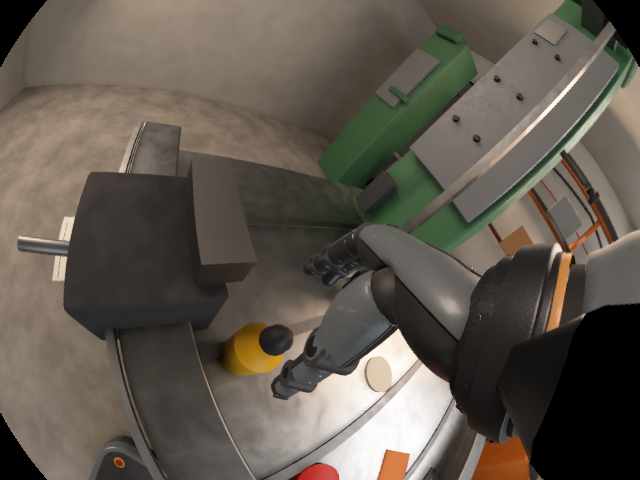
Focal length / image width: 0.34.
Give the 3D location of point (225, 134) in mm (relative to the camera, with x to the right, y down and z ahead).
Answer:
(-1129, -1260, 2241)

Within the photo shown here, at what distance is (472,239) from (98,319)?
3.46 meters

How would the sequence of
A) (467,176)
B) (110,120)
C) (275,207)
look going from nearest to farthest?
(467,176) → (275,207) → (110,120)

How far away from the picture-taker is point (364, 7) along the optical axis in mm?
1874

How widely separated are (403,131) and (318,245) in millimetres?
2582

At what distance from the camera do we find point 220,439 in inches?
6.77

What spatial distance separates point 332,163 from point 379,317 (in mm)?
3098

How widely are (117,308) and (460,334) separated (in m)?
0.26

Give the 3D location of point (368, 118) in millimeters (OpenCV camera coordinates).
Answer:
(629, -1575, 2493)

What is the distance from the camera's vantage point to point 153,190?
23.2 cm

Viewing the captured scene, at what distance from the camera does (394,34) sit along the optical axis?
7.842ft

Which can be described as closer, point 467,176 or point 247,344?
point 247,344

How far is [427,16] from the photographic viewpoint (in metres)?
2.05

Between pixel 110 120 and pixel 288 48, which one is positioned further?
pixel 288 48

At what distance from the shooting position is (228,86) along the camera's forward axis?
246.1 cm

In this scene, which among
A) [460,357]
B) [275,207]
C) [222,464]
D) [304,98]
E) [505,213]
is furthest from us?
[304,98]

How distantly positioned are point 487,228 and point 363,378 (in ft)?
9.98

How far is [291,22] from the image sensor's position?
1905 mm

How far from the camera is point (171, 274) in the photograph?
19.8cm

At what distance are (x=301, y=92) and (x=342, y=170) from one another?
1640 mm

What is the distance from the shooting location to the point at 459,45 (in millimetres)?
1446

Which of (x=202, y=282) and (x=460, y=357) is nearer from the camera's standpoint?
(x=460, y=357)

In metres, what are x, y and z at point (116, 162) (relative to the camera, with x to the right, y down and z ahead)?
(-1.663, -0.633, 1.157)
